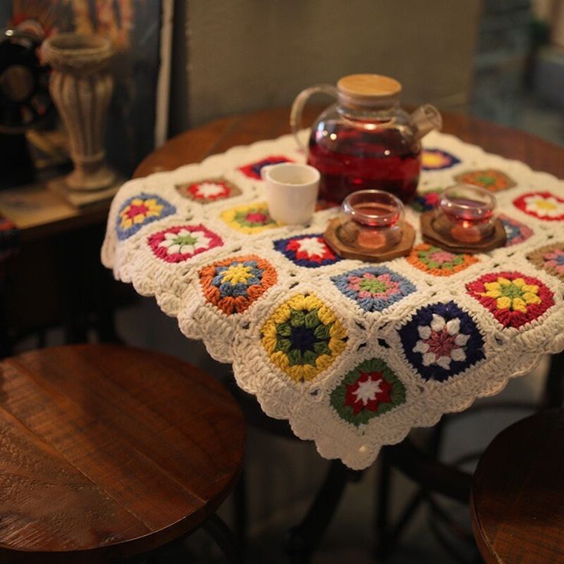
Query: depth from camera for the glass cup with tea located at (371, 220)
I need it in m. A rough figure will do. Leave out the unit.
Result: 1.4
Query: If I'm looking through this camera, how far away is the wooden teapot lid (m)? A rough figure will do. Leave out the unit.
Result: 1.5
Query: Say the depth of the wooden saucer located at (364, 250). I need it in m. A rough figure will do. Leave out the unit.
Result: 1.4
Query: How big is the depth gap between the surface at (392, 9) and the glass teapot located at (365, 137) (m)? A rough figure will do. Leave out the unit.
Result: 0.5
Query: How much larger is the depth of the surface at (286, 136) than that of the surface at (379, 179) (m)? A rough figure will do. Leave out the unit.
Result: 0.2
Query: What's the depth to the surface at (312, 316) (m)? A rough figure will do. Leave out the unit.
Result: 1.3
